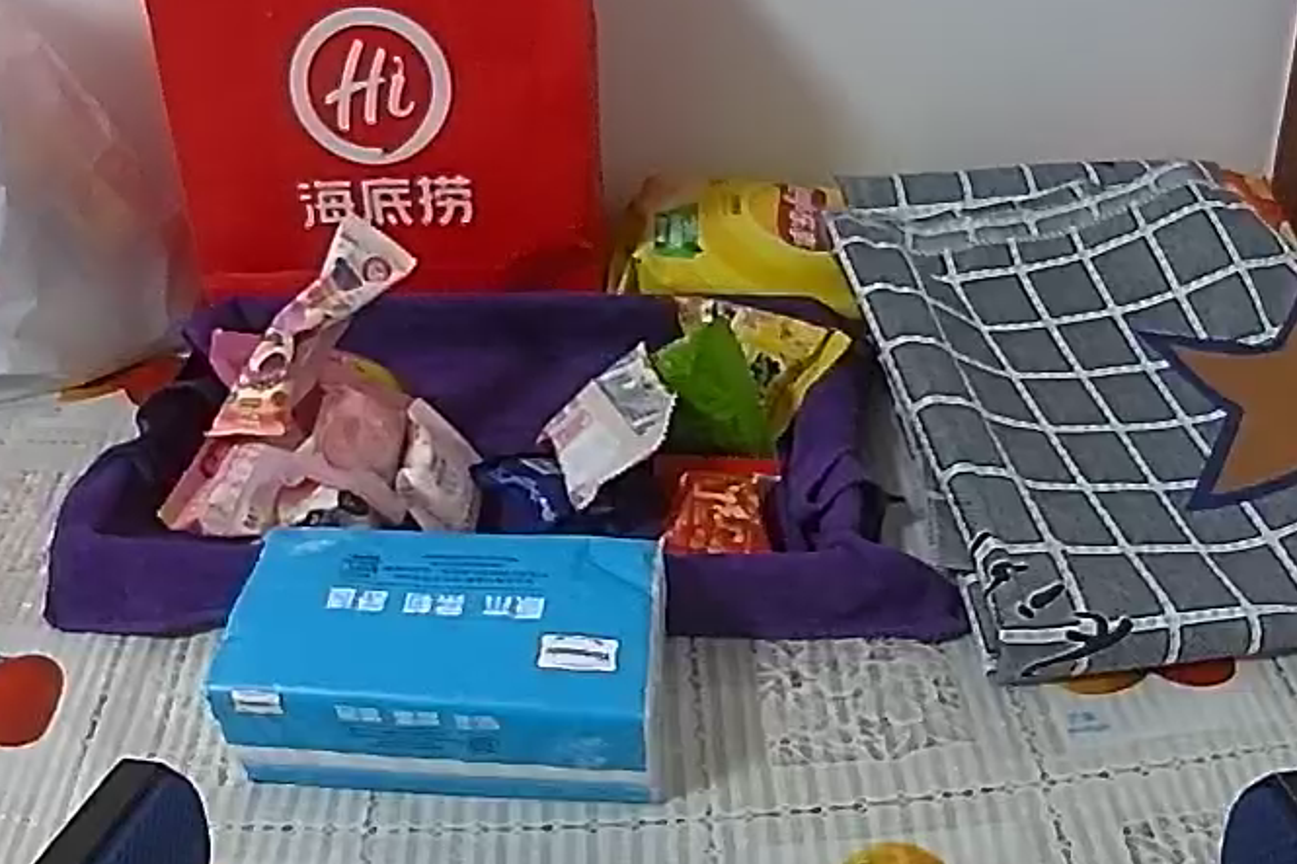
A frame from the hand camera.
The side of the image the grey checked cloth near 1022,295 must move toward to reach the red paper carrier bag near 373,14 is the left.
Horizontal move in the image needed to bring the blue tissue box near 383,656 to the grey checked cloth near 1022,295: right.
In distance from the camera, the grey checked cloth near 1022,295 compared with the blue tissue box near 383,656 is farther.
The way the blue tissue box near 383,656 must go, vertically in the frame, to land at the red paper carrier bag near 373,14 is up.
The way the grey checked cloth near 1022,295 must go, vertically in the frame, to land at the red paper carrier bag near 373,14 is up.
